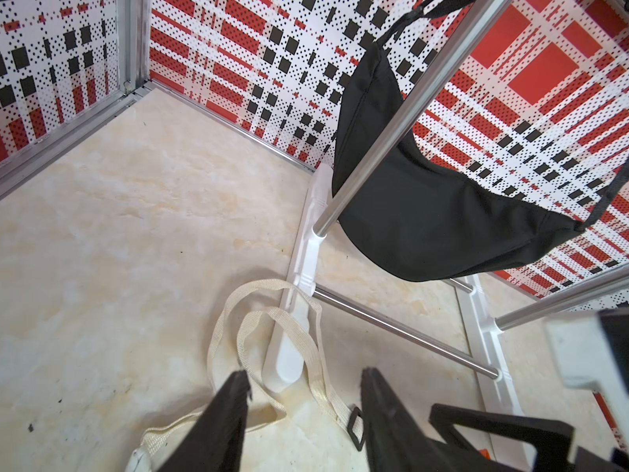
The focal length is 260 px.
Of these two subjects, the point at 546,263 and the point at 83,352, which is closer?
the point at 83,352

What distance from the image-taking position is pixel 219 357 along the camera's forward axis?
29.4cm

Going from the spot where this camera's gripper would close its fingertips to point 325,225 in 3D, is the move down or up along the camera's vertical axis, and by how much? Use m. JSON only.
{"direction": "up", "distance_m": 0.064}

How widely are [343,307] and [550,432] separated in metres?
0.239

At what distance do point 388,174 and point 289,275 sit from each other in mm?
187

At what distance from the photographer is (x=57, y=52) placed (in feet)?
1.125

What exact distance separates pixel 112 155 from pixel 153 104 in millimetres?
147

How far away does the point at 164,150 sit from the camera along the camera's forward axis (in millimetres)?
413

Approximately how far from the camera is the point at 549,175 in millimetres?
588

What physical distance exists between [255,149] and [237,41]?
174 millimetres

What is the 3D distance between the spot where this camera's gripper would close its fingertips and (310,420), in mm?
257

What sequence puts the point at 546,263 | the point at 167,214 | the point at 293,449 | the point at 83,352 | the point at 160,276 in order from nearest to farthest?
the point at 83,352
the point at 293,449
the point at 160,276
the point at 167,214
the point at 546,263

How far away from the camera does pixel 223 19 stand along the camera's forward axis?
0.443 metres

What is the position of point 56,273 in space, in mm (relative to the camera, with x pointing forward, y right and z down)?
(260, -264, 35)

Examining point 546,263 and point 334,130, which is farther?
point 546,263

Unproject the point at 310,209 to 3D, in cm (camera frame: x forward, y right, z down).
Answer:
(45.2, -0.7, -4.3)

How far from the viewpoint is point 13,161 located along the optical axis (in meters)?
0.329

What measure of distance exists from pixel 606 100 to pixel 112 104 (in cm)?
84.4

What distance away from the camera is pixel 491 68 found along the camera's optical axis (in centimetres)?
46.2

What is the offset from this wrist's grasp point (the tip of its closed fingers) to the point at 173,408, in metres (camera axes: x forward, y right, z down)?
(0.155, -0.131, 0.105)

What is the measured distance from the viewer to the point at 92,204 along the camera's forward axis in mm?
313

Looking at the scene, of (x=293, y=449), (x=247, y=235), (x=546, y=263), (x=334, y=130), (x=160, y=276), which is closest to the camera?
(x=293, y=449)

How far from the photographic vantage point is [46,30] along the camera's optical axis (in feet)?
1.032

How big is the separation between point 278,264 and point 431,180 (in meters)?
0.238

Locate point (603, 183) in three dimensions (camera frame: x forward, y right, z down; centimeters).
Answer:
(58.2, 60.6, -10.3)

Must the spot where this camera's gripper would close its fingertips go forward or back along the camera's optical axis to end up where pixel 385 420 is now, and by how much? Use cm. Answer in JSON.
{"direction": "back", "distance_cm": 2.6}

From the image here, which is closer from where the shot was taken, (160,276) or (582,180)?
(160,276)
